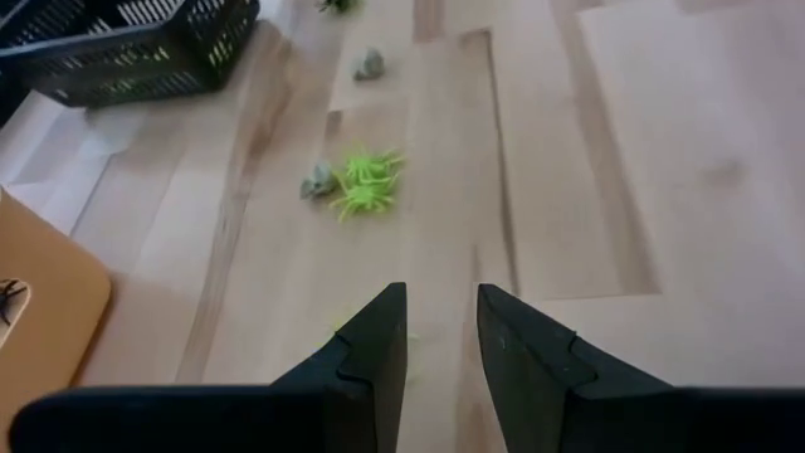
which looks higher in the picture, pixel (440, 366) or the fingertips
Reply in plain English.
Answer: The fingertips are higher in the picture.
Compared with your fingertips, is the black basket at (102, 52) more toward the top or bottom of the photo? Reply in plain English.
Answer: The black basket at (102, 52) is closer to the top edge than the fingertips.
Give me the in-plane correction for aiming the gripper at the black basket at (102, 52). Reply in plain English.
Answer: The lateral and vertical move bringing the gripper in line with the black basket at (102, 52) is 0.179 m to the left and 0.072 m up.
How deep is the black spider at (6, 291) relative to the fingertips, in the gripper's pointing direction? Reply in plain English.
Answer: Looking down the gripper's axis, the fingertips are behind the black spider at (6, 291) by 0.027 m.
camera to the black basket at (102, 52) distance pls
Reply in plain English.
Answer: The distance from the camera to the black basket at (102, 52) is 0.224 m.
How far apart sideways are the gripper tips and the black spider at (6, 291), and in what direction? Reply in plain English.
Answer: For the fingers to line up with the black spider at (6, 291), the hand should shift 0.148 m to the left.
